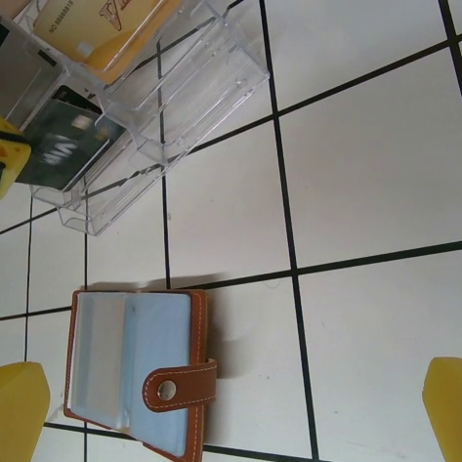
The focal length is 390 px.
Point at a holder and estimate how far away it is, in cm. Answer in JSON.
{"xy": [134, 361], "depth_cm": 26.7}
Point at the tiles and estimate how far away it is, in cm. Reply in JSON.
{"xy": [383, 176], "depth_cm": 19.8}
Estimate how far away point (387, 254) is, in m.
0.192
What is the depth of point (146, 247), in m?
0.297
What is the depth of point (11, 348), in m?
0.398
